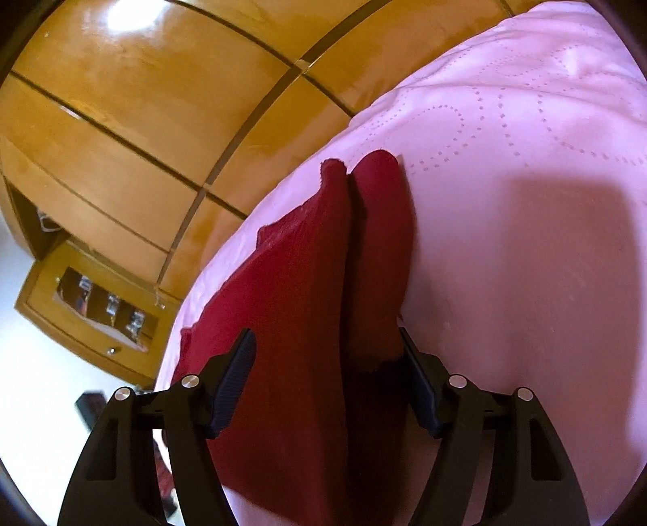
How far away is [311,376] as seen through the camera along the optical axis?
0.108 metres

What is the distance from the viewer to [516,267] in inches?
3.41

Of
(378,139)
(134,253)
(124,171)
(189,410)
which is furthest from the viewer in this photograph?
(134,253)

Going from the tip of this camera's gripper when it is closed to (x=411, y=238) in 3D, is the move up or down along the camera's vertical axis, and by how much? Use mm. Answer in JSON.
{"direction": "up", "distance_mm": 55}

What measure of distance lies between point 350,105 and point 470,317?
0.441 meters

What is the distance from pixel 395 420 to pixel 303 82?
0.489 meters

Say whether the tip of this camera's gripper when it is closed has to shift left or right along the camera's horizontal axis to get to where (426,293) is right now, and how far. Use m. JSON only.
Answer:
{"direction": "right", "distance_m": 0.052}

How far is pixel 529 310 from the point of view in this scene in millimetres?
75

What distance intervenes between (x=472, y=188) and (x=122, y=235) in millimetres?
1062

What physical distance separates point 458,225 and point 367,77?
0.379m

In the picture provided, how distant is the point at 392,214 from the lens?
0.154 metres

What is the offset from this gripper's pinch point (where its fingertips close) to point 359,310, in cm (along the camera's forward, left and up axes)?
(-0.3, -1.7, 1.5)

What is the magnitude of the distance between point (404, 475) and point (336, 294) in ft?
0.327

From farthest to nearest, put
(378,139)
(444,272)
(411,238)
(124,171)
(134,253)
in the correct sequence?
(134,253), (124,171), (378,139), (411,238), (444,272)

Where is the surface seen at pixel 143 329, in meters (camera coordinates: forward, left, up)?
(2.453, 2.255, -0.754)

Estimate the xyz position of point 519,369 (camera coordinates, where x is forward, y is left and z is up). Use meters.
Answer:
(0.068, -0.075, -0.039)

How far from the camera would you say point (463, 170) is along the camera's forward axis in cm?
13.3

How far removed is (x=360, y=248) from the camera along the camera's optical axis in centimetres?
14.7

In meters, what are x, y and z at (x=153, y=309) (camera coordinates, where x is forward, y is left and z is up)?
(2.067, 1.712, -0.408)

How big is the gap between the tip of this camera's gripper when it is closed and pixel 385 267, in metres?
0.051

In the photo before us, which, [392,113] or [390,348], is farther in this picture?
[392,113]

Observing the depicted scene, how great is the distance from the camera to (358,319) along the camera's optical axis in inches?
4.85

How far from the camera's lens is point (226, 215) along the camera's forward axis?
64.6cm

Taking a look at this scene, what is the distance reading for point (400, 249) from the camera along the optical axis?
14.1cm

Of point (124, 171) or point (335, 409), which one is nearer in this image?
point (335, 409)

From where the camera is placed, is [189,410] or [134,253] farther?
[134,253]

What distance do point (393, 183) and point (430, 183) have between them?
0.093ft
